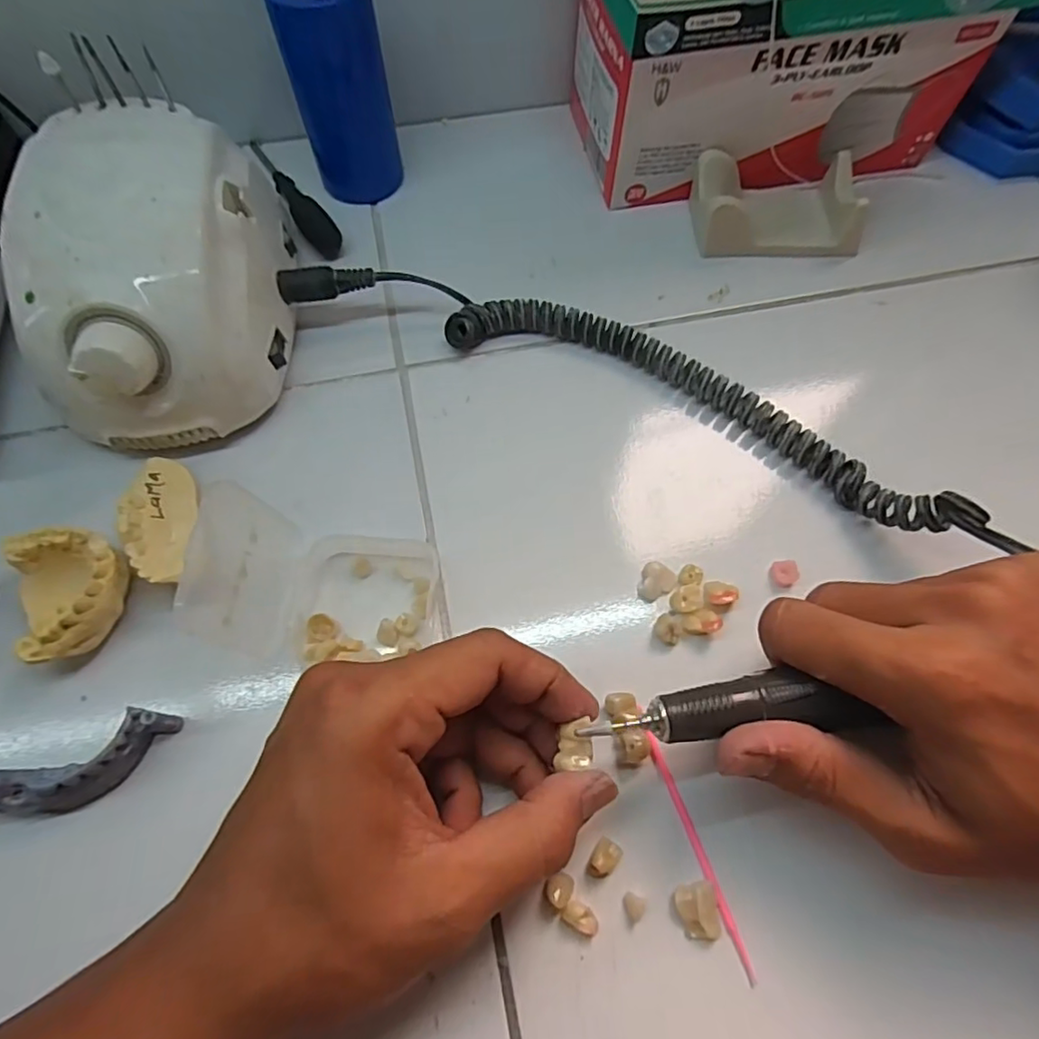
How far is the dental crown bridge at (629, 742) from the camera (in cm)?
23.7
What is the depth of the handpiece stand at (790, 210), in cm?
33.9
